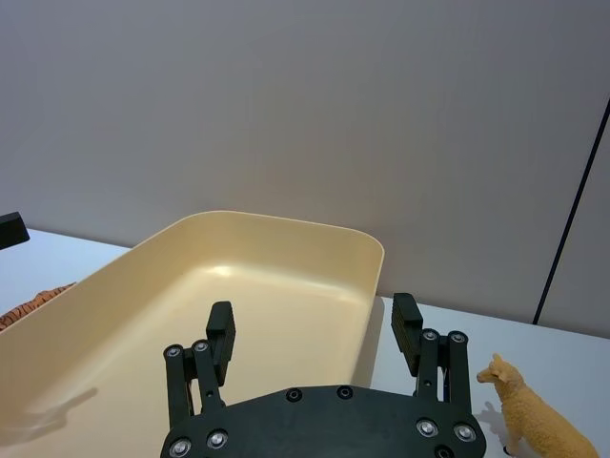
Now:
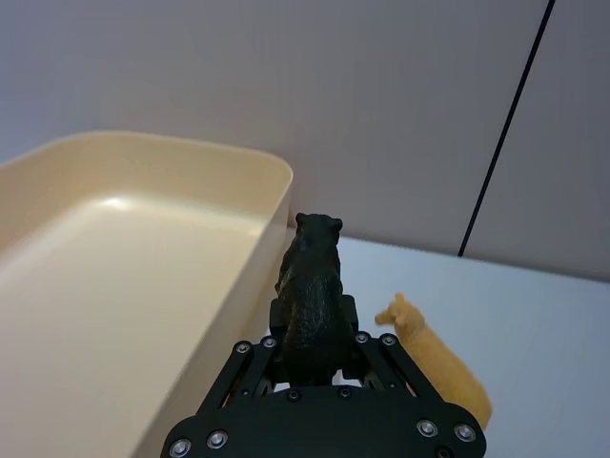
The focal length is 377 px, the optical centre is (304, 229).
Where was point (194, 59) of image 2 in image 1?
[302, 156]
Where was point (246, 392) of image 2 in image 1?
on the gripper
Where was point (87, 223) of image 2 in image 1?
[198, 288]
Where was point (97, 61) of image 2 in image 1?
[219, 156]
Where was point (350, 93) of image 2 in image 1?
[434, 182]
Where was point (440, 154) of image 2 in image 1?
[514, 232]
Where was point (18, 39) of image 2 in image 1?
[159, 141]
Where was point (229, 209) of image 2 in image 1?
[319, 277]
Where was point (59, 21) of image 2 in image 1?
[195, 128]
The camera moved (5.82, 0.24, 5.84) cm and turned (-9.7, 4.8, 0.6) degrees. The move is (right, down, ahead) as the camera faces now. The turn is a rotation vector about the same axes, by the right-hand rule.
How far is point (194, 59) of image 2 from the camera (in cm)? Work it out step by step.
In image 1: (302, 156)
Lens distortion: small
Without the rotation = (302, 156) rotated by (9.7, -4.8, -0.6) degrees = (268, 87)
Parallax in x = 268 − 194 = 74 px
Pixels from centre = 268 − 304 = -36 px
Depth = (focal length × move right − pixels from centre × move ahead) ÷ parallax = (377 × 5.82 − (-36) × 5.84) ÷ 74 = (2194.14 − (-210.24)) ÷ 74 = 2404.38 ÷ 74 = 32.5 cm
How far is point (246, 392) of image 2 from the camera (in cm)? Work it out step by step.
In image 1: it moves with the camera, so can't triangulate
Estimated depth ≈ 12.4 cm
